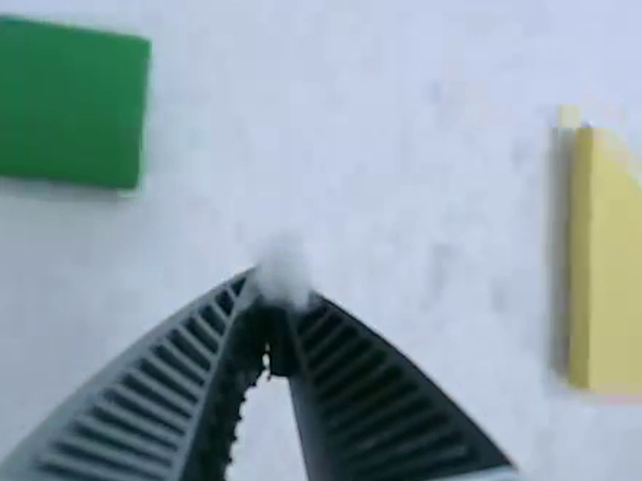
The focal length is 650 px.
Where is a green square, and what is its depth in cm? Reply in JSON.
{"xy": [64, 103], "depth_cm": 14.7}
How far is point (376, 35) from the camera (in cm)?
17.6
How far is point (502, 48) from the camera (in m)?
0.183
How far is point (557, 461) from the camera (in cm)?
17.2
